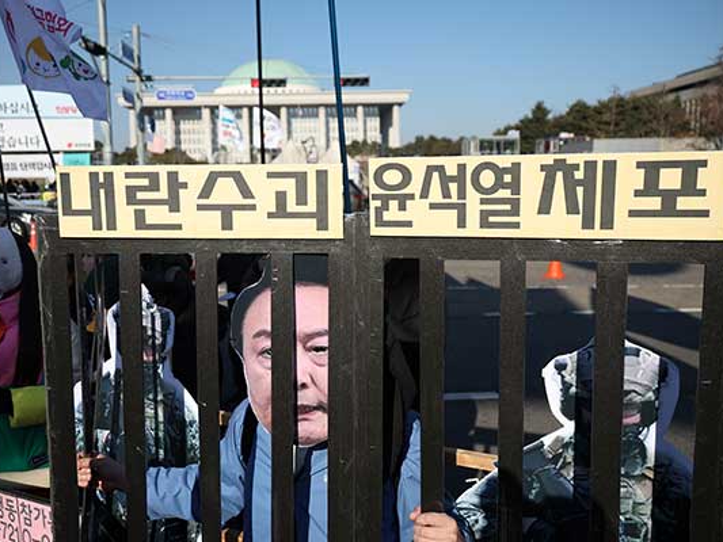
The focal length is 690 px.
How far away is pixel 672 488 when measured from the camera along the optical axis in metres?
1.49

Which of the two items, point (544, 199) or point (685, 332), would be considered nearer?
point (544, 199)

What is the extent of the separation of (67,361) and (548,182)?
99 centimetres

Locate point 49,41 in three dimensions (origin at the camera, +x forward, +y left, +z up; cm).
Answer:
(355, 164, 121)

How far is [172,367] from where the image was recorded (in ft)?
8.66

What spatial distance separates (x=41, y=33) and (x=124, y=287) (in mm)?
2772

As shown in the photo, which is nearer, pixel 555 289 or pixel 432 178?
pixel 432 178

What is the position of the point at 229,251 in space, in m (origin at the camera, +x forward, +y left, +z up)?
(1.28, 0.25, 0.04)

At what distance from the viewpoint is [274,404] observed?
4.25 ft

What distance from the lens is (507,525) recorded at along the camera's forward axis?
125 centimetres

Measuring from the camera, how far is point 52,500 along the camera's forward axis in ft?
4.71

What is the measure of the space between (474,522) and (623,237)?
0.82 metres

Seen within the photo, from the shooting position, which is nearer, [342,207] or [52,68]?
[342,207]

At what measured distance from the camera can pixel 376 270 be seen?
4.02 feet

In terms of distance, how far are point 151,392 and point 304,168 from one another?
1.05 m

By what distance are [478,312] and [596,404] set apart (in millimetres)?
7781

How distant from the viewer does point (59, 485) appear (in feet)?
4.68

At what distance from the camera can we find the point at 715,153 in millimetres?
1077

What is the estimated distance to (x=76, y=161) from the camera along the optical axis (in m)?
26.3

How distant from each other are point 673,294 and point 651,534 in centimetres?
914

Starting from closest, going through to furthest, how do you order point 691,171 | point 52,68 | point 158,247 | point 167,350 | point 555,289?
1. point 691,171
2. point 158,247
3. point 167,350
4. point 52,68
5. point 555,289

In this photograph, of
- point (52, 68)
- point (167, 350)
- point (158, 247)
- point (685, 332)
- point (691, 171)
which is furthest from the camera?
point (685, 332)

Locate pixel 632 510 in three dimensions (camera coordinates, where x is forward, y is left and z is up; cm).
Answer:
(150, -57, -51)
